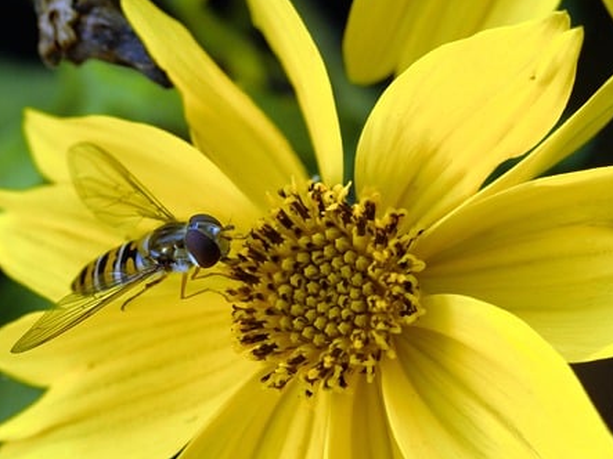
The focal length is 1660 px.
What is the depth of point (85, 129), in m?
0.102
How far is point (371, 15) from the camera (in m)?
0.095
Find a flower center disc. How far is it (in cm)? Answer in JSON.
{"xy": [323, 286], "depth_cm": 10.0}
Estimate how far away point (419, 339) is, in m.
0.098
